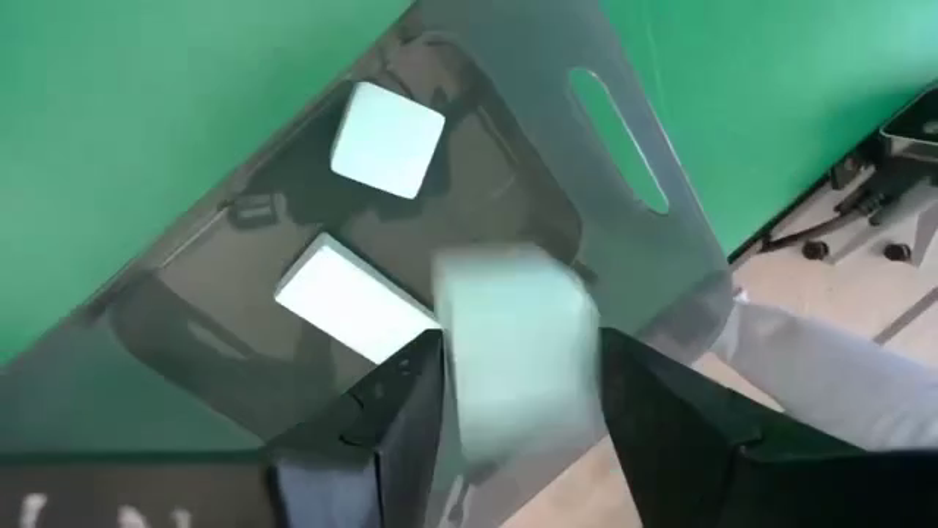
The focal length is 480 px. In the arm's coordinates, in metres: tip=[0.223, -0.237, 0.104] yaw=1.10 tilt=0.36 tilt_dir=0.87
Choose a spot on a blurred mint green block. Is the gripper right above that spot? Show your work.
Blurred mint green block: pixel (516, 352)
Going straight down, the gripper lands at: (516, 351)
Error right in the picture: about -0.007 m
Error up in the picture: about 0.009 m
Picture right, in the arm's axes = (cos(yaw), sin(yaw)) = (cos(1.10), sin(1.10)) = (0.454, 0.891)
Picture up, in the arm's axes = (-sin(yaw), cos(yaw)) = (-0.891, 0.454)
Move = error right * picture right + error up * picture up = -0.007 * (0.454, 0.891) + 0.009 * (-0.891, 0.454) = (-0.011, -0.002) m
New position = tip + move = (0.223, -0.237) + (-0.011, -0.002) = (0.212, -0.239) m
Distance to move = sqrt((-0.011)^2 + (-0.002)^2) = 0.011 m
Lined up (within 0.02 m)? 0.011 < 0.02, so yes
